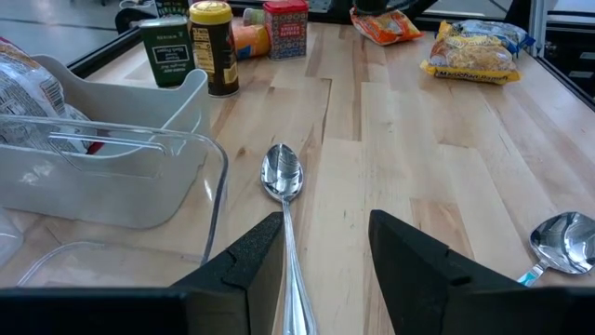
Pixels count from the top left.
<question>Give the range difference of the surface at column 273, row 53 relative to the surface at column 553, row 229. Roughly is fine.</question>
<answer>26 cm</answer>
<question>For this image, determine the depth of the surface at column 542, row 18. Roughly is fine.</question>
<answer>55 cm</answer>
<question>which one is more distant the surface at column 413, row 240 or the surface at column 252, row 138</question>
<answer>the surface at column 252, row 138</answer>
